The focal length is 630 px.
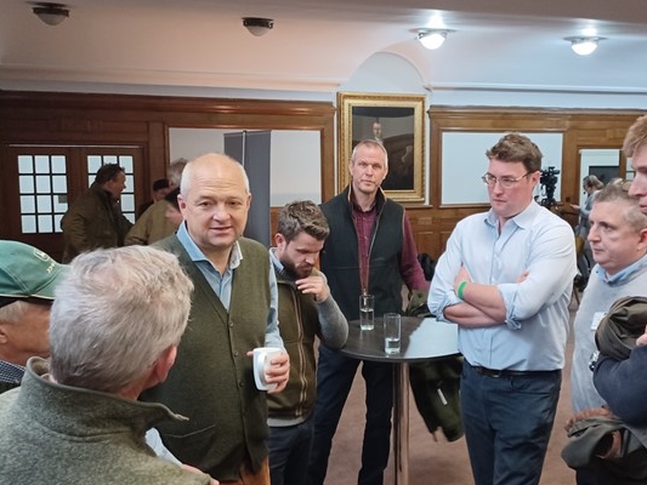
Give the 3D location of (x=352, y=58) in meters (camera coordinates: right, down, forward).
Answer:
(0.33, -2.04, 6.98)

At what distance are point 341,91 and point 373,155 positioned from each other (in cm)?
504

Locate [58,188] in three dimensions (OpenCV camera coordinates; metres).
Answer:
(-2.82, -0.58, 6.99)

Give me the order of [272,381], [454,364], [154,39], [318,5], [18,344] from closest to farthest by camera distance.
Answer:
[18,344], [272,381], [454,364], [318,5], [154,39]

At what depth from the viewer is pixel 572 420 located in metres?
1.71

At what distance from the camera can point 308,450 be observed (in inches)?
93.2

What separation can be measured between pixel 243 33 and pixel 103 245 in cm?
249

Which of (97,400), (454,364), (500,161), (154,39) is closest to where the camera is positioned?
(97,400)

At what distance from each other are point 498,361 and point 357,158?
131cm

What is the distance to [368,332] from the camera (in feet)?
9.12

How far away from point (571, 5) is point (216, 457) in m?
3.47

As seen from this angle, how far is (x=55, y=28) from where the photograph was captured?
235 inches

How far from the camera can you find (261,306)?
6.45ft

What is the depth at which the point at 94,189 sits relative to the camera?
569 cm

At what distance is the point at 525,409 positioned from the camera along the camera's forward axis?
213 cm

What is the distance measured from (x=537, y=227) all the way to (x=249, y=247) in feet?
3.29

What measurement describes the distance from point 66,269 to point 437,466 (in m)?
2.81

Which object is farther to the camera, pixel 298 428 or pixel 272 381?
pixel 298 428

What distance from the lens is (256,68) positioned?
6.93 m

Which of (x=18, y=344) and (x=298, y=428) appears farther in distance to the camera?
(x=298, y=428)

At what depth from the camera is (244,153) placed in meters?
5.45

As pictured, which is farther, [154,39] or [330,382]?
[154,39]

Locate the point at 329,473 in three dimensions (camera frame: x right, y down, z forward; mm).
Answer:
(38, 1309, 3594)
